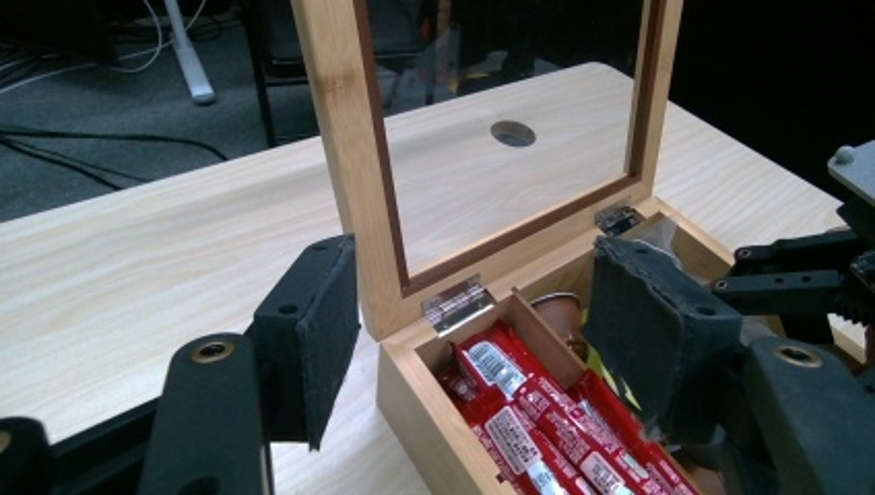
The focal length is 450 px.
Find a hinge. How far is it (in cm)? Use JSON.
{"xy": [465, 300], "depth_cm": 23.9}
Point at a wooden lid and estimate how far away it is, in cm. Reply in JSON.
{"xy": [564, 108], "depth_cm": 24.7}
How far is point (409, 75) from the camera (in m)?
0.179
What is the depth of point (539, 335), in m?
0.237
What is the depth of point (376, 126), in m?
0.176
